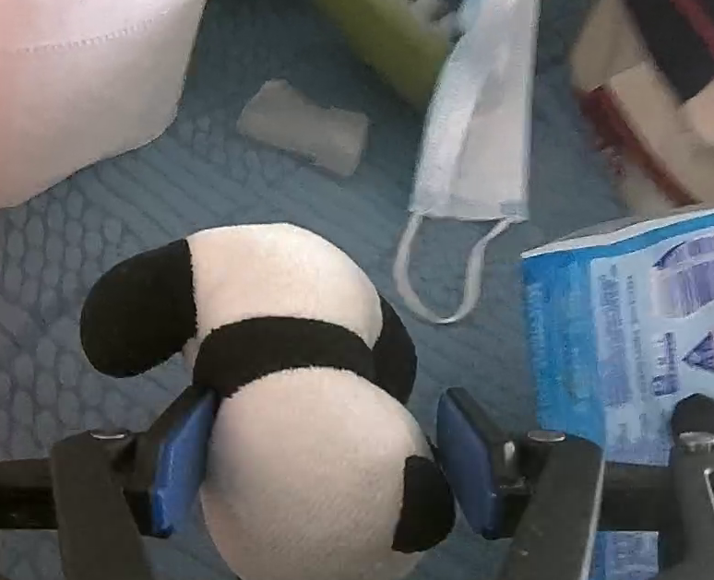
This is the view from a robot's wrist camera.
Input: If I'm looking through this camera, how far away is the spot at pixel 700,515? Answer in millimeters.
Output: 77 mm
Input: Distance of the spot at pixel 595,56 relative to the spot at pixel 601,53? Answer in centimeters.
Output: 0.8 cm
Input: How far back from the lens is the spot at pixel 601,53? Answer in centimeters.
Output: 44.4 cm
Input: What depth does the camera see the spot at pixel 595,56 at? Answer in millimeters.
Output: 452 mm
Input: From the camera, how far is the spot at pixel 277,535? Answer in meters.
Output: 0.123 m
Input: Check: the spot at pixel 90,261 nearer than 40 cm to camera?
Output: yes
